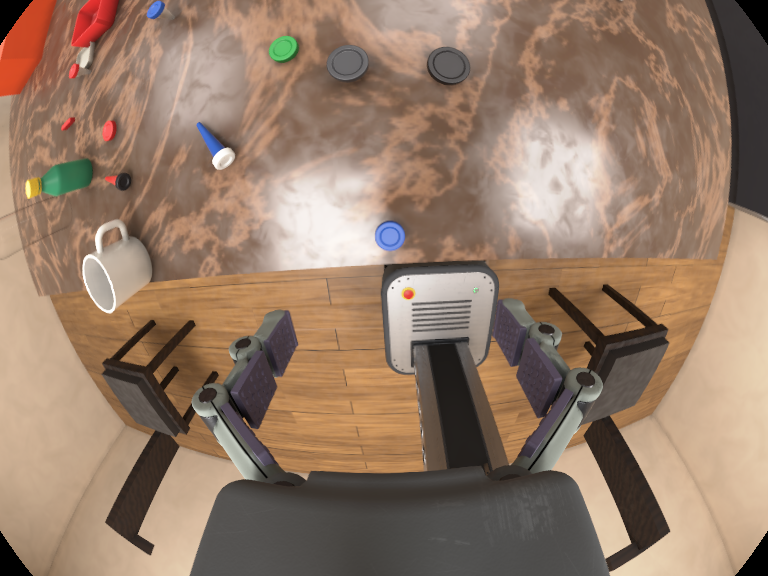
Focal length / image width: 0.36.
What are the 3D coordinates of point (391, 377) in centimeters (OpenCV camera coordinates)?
(4.0, 47.6, 140.3)

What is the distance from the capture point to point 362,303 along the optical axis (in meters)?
1.207

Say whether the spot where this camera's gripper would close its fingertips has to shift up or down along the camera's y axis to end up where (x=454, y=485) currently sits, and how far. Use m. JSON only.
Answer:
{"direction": "down", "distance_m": 0.021}

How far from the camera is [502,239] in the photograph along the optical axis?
0.975ft

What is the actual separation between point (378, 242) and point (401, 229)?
0.028m

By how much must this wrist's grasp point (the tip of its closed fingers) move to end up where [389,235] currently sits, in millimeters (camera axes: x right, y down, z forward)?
(1, -74, 151)

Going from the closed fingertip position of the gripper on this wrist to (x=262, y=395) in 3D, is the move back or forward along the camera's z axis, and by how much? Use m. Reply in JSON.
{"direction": "back", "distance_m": 0.040}

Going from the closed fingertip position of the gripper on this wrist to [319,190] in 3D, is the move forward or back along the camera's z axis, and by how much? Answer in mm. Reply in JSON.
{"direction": "forward", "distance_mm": 138}

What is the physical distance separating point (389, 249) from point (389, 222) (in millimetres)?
30

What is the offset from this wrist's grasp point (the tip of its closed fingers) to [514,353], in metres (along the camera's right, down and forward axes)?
(0.054, 0.012, -0.027)

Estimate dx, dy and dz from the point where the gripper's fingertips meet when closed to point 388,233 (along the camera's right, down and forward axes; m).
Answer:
(0.000, -0.076, 0.150)

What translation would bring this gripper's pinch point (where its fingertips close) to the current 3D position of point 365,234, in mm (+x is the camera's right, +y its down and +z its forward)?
(-26, -77, 160)

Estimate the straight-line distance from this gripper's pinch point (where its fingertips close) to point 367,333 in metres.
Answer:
1.159

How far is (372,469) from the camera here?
6.215 ft

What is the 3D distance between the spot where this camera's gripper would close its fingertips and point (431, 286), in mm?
768

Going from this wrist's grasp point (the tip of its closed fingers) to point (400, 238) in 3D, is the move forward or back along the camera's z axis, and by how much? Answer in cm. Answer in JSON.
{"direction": "forward", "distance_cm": 15.0}

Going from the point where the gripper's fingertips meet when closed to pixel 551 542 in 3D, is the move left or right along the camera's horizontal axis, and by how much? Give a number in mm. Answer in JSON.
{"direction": "right", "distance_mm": 23}

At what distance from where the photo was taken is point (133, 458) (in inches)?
67.84

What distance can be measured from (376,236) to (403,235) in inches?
1.13

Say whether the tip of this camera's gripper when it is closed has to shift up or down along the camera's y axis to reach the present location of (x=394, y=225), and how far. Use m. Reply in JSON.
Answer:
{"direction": "up", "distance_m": 0.084}
